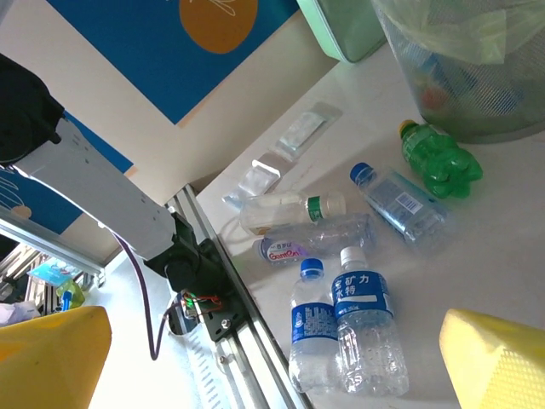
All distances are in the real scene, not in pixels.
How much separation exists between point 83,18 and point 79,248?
483 mm

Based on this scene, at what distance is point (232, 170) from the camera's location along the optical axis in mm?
734

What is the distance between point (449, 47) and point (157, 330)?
0.600m

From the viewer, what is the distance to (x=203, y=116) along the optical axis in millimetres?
739

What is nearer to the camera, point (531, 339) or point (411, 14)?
point (531, 339)

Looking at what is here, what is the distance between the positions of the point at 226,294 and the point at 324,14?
523 millimetres

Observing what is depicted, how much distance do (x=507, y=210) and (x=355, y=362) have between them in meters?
0.248

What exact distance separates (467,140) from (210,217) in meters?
0.468

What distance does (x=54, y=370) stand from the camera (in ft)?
0.238

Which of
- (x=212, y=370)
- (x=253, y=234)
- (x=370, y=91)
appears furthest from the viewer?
(x=370, y=91)

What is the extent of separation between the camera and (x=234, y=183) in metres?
0.705

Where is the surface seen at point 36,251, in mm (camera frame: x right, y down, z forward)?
(-737, 148, 1041)

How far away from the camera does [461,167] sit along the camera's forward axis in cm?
38.0

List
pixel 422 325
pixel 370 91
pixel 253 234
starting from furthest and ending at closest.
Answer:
1. pixel 370 91
2. pixel 253 234
3. pixel 422 325

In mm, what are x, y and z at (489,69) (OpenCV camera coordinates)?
(226, -139, 342)

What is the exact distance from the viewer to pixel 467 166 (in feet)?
1.244

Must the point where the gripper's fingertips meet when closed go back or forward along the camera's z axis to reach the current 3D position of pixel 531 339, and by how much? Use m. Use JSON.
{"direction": "back", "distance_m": 0.021}

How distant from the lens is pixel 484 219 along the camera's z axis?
0.391m

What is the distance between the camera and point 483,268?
36.3cm

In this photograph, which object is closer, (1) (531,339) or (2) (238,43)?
(1) (531,339)

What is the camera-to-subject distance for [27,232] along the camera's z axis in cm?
67.1

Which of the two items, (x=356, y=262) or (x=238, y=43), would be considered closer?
(x=356, y=262)

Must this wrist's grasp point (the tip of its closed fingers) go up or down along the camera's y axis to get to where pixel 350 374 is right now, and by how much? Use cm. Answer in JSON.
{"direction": "down", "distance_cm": 13.3}

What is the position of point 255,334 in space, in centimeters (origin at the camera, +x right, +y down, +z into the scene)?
(-2.2, 18.5, 47.6)

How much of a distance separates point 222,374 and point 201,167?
0.479 meters

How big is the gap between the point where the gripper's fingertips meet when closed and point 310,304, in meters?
0.310

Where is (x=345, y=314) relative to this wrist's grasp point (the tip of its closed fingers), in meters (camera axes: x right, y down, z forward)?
(0.079, 0.085, 0.264)
